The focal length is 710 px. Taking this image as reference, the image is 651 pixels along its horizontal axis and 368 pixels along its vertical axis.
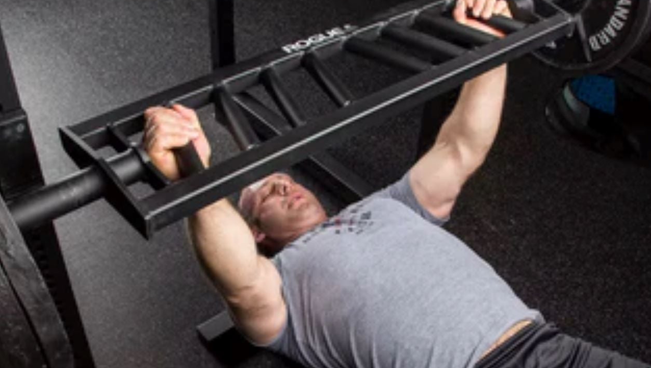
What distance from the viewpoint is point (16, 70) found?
3.03 m

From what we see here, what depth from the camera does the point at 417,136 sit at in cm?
272

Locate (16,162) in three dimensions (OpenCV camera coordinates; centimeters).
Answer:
(-47, -3, 110)

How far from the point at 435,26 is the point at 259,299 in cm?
64

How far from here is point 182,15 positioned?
11.4 feet

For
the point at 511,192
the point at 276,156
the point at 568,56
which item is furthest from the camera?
the point at 511,192

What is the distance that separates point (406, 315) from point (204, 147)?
50cm

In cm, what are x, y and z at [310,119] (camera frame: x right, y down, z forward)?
(-2, -10, 108)

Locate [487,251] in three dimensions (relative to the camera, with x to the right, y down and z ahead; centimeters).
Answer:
(51, 21, 220)

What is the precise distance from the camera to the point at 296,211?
1.67 meters

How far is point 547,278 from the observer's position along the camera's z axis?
2097mm

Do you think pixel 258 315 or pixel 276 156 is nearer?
pixel 276 156

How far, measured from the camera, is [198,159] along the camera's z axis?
3.43 feet

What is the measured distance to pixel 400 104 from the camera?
1119mm

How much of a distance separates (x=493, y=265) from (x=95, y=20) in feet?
7.51

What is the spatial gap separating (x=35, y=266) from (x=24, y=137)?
327mm

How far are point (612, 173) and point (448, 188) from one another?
1.19m

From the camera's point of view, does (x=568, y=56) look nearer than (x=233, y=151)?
Yes

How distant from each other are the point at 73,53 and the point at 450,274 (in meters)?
2.34

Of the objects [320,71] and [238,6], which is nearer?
[320,71]

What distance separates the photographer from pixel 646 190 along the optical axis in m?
2.45

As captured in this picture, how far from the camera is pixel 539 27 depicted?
1363 millimetres

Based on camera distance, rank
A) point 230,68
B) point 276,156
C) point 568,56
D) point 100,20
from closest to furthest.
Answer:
1. point 276,156
2. point 230,68
3. point 568,56
4. point 100,20
